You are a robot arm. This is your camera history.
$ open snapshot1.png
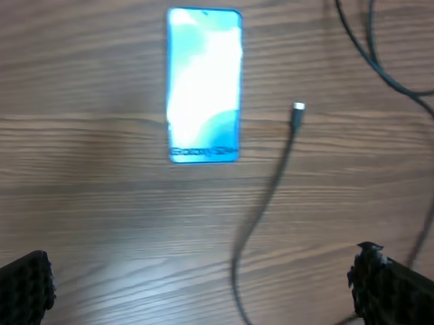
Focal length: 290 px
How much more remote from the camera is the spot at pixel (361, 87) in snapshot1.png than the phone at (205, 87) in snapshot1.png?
about 51 millimetres
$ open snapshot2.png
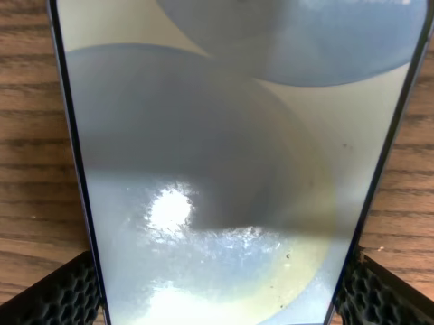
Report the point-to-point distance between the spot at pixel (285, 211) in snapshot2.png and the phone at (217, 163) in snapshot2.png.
about 24 millimetres
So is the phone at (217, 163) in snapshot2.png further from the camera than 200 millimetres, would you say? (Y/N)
N
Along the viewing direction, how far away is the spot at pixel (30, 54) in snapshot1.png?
about 268 millimetres
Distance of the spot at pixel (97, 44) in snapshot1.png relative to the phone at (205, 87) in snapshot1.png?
about 115 millimetres
